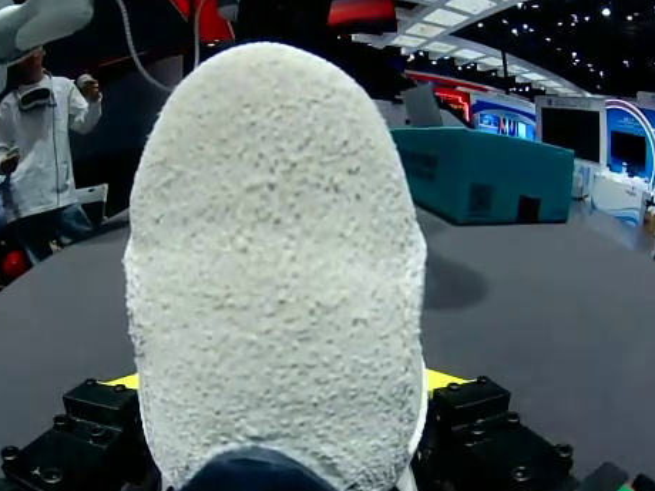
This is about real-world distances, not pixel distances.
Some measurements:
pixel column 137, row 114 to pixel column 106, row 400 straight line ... 283.1 centimetres
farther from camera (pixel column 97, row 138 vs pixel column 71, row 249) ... Pixel column 97, row 138
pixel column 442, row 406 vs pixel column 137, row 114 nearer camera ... Pixel column 442, row 406
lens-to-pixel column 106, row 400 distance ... 5.8 centimetres
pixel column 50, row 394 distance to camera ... 10.1 centimetres
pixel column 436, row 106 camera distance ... 75.6 centimetres
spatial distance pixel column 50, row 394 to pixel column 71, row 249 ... 32.9 centimetres
